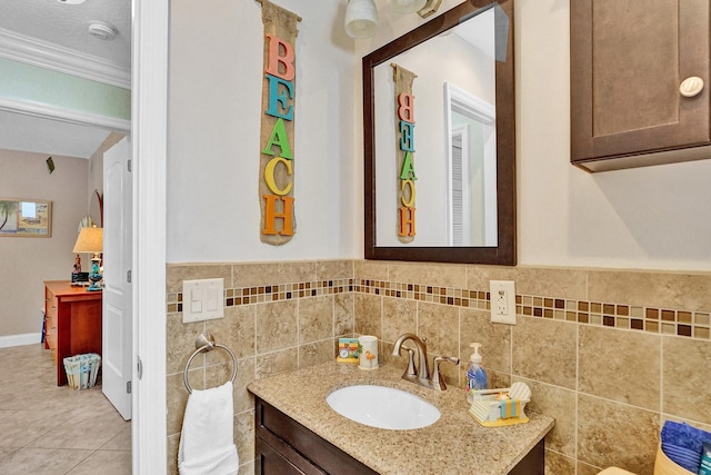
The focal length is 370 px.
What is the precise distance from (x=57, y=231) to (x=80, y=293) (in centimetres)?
234

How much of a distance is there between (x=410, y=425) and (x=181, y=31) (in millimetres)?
1468

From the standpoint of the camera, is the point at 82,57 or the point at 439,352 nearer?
the point at 439,352

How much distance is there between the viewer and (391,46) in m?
1.49

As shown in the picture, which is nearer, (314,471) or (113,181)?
(314,471)

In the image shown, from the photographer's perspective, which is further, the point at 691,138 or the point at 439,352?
the point at 439,352

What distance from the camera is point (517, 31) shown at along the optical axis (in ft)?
3.66

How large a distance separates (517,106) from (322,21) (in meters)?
0.92

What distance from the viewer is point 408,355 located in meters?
1.40

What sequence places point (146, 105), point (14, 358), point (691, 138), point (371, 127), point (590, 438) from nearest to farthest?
1. point (691, 138)
2. point (590, 438)
3. point (146, 105)
4. point (371, 127)
5. point (14, 358)

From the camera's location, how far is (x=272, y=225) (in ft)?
4.53

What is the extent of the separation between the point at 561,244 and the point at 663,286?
0.79 feet

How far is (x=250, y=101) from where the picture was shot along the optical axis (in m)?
1.34

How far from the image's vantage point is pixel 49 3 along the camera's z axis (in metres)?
2.04

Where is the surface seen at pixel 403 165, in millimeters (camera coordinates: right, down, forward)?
(192, -286, 1479)

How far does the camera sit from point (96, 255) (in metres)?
3.88

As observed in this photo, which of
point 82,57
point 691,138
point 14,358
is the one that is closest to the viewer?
point 691,138

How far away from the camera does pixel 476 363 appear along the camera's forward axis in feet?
3.69

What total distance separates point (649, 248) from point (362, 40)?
4.36 feet

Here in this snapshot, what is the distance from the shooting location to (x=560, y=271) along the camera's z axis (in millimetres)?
1022

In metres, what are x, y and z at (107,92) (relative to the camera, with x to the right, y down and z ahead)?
(-1.90, -1.10, 2.85)

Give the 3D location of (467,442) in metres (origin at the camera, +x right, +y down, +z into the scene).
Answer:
(0.27, 0.49, 0.90)

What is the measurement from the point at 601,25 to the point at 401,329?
3.56ft
